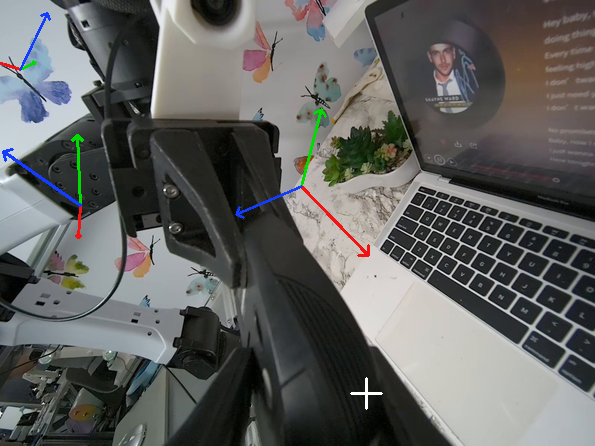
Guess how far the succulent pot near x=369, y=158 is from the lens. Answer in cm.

37.4 cm

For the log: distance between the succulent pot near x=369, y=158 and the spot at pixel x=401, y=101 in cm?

9.2 cm

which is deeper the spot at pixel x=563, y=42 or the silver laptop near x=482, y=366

The silver laptop near x=482, y=366

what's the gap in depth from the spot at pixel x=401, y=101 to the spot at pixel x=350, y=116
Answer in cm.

27.7 cm

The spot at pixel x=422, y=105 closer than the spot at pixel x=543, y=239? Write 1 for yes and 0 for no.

0

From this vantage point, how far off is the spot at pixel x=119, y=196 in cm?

13.0 cm

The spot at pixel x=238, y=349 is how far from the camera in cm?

9.0 cm

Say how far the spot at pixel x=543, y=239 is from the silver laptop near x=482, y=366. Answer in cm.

12.0 cm

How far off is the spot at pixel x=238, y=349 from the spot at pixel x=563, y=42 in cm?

24.3 cm

